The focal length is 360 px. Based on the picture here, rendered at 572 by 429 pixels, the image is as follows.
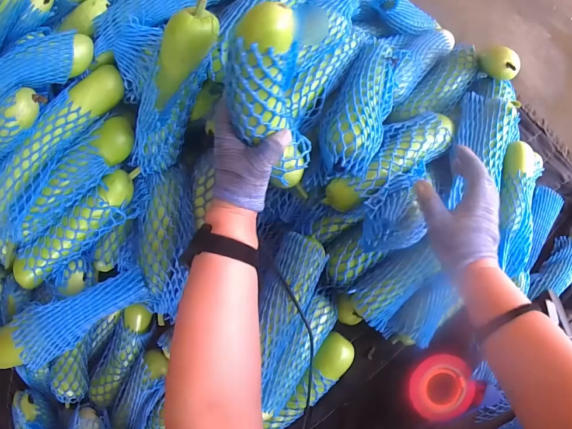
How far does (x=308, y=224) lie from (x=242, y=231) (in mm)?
155

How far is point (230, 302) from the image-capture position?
0.357 metres

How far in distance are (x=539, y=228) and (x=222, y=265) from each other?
2.031 ft

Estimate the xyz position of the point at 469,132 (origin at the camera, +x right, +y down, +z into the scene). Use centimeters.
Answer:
(27.5, -13.6, 49.8)

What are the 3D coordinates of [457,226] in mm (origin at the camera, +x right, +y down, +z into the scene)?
(179, 10, 345)

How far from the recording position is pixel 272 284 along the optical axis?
48.0 centimetres

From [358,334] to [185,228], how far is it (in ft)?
1.100

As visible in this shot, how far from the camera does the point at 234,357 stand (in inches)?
13.43

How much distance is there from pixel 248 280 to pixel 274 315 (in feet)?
0.316

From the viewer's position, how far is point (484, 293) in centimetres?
32.7

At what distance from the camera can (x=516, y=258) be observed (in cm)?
50.2

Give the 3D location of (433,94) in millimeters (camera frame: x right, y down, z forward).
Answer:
(232, -211, 549)

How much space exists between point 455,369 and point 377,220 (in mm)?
308

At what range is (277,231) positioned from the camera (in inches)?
22.19

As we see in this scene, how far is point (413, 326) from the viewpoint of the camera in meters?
0.506

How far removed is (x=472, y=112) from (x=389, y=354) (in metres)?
0.441

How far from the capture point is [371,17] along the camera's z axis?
612 mm

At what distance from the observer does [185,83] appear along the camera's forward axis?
1.232ft
